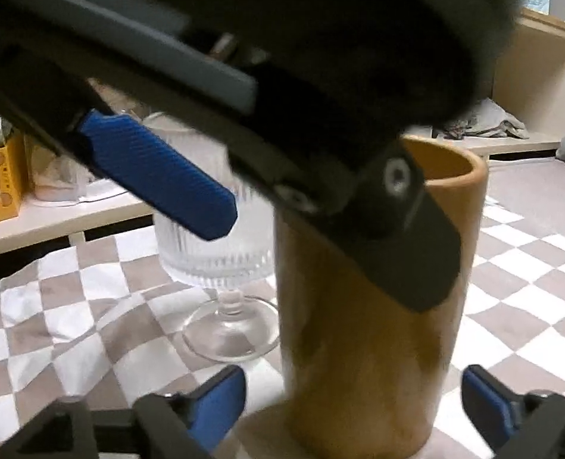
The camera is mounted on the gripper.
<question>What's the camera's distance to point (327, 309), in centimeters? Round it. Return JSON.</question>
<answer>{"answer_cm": 13}</answer>
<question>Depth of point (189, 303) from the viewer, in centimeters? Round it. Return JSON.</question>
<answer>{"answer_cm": 28}</answer>
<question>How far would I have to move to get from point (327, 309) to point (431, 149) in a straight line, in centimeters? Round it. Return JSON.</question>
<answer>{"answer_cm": 7}</answer>
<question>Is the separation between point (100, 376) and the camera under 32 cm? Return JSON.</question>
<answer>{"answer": true}</answer>
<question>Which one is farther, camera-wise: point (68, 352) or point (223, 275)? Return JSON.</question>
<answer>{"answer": "point (68, 352)"}</answer>
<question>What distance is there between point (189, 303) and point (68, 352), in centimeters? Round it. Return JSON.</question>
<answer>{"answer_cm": 9}</answer>
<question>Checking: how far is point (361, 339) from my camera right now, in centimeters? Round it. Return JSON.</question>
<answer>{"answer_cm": 13}</answer>
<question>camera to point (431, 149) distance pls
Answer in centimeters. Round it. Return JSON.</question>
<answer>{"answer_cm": 16}</answer>
